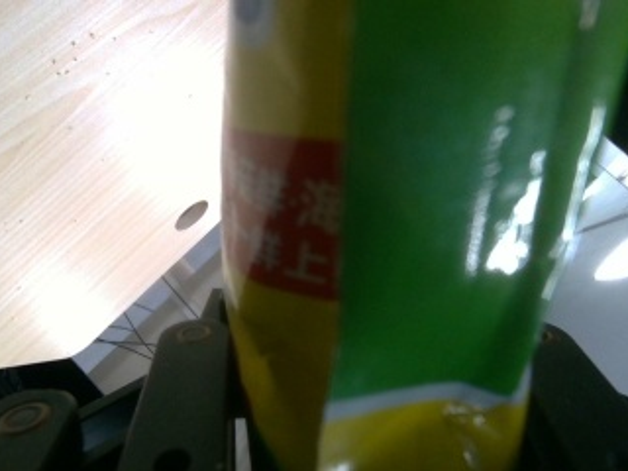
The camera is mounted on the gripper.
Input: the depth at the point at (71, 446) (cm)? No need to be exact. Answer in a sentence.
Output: Along the camera's viewing axis, the point at (71, 446) is 6 cm out.
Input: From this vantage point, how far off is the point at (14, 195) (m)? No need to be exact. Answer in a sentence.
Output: Measured from the camera, the point at (14, 195) is 0.28 m away.
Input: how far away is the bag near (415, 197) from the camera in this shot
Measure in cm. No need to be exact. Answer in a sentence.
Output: Along the camera's viewing axis, the bag near (415, 197) is 5 cm out.
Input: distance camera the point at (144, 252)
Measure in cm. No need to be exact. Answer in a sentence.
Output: Measured from the camera, the point at (144, 252) is 51 cm away.
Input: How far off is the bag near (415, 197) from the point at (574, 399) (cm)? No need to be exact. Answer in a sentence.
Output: The direct distance between the point at (574, 399) and the bag near (415, 197) works out to 4 cm.
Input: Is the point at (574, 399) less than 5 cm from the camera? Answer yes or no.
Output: No
